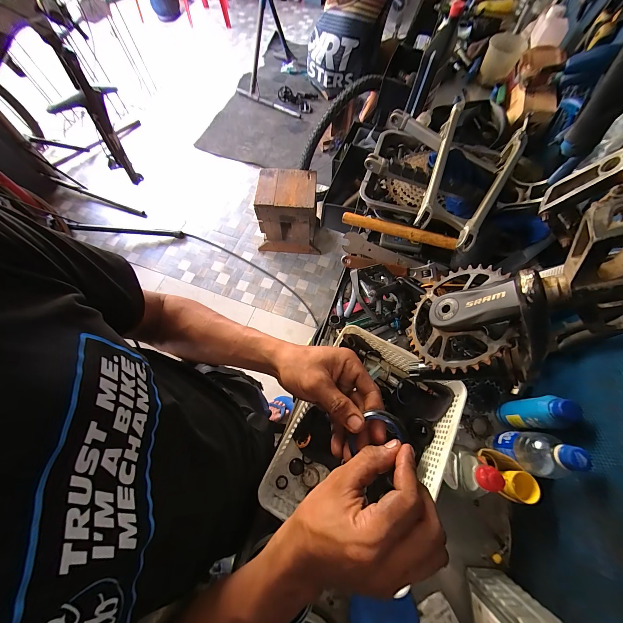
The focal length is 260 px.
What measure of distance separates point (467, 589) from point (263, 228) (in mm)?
1493

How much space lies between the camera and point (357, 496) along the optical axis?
22.1cm

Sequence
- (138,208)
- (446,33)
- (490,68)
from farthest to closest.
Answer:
(138,208) > (490,68) > (446,33)

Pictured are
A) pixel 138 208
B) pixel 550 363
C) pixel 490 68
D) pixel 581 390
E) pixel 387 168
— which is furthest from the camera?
pixel 138 208

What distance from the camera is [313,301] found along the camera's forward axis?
5.064 ft

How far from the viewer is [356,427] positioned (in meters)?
0.256

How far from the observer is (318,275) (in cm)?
161.1

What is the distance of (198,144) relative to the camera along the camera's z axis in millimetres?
1987

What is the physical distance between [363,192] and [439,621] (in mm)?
794

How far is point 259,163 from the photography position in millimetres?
1900

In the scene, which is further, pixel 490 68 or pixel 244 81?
pixel 244 81

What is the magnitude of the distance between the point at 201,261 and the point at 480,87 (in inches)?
59.69

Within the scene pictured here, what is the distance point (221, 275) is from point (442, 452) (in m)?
1.456

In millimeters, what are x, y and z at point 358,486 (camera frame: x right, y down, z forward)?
(40, 149, 226)

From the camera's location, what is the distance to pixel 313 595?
8.66 inches

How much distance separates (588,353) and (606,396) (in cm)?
7.8

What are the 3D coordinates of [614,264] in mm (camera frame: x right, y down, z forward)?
(167, -26, 146)

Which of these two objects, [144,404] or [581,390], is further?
[581,390]

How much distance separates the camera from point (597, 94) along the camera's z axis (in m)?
0.293

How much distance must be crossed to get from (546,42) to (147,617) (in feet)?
5.042

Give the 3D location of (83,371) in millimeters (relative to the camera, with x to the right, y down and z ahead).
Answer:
(-166, 44, 193)

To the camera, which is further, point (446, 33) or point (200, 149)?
point (200, 149)

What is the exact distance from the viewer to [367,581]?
0.185m
